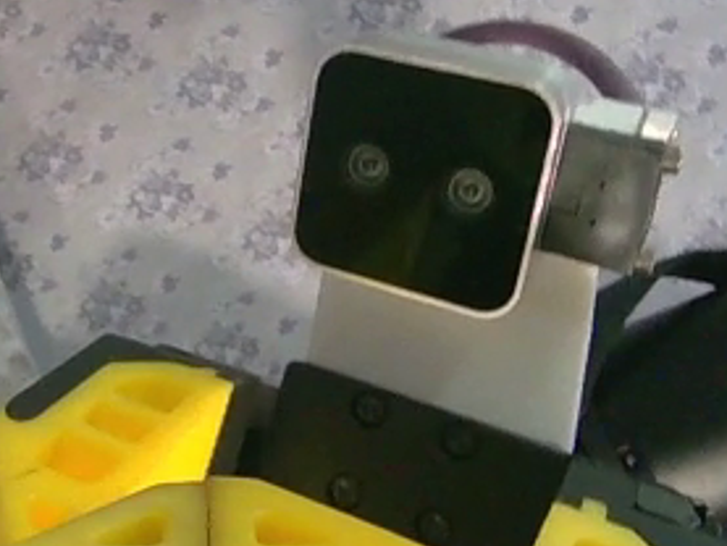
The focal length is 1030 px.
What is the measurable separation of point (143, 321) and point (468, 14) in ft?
1.009

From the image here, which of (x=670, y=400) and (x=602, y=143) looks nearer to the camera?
(x=602, y=143)

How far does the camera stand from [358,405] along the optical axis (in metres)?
0.187

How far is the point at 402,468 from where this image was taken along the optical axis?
0.607ft

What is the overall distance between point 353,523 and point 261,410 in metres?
0.110

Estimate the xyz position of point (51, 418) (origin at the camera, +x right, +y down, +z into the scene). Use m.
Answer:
(-0.046, 0.022, 0.150)

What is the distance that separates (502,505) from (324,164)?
0.064 m

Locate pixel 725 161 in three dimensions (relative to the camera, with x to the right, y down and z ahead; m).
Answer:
(0.223, -0.072, 0.687)

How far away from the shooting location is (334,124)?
6.92 inches

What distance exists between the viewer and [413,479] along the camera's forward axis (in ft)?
0.606

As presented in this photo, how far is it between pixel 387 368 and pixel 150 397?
0.147ft

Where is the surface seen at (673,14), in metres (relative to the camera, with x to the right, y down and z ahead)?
(0.193, -0.165, 0.676)

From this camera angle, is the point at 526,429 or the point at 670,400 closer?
the point at 526,429

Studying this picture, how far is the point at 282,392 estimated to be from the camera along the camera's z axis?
0.622ft

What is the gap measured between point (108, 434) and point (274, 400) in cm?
4.5

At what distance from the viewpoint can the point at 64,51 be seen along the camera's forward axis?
706 millimetres

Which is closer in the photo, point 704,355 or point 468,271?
point 468,271

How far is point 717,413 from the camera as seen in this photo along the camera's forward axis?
247 millimetres

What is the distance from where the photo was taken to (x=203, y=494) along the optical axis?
8.7 centimetres

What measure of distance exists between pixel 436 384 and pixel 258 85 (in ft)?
1.775

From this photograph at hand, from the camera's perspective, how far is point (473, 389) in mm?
187
